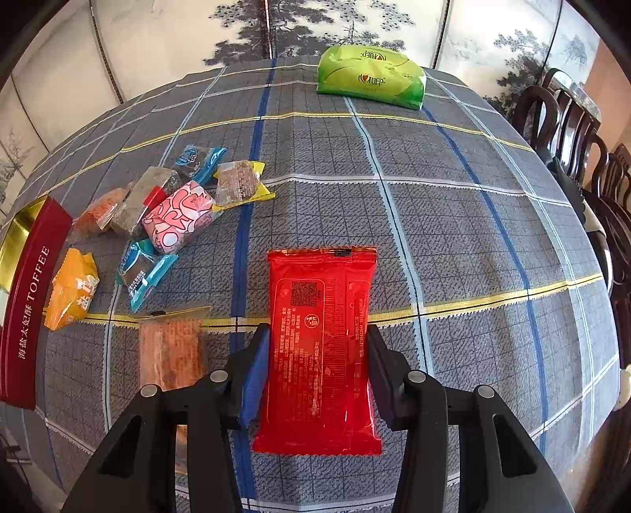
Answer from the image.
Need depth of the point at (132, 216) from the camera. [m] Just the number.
0.134
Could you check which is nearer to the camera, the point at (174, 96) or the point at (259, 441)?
point at (259, 441)
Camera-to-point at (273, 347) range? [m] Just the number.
0.111
